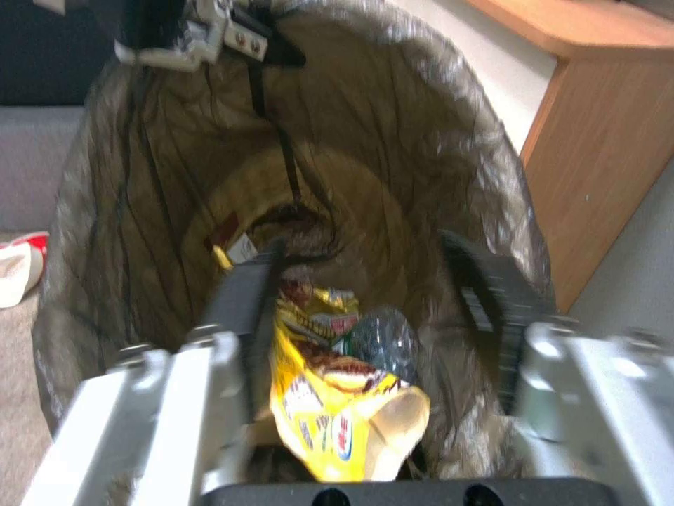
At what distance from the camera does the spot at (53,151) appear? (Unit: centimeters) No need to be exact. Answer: 58
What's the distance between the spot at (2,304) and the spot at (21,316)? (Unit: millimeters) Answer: 36
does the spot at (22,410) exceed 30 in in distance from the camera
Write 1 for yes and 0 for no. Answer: 0
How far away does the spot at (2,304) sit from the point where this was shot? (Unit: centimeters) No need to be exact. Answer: 55
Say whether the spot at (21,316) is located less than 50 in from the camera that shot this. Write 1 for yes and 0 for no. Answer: 1
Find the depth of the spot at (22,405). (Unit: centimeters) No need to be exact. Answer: 44
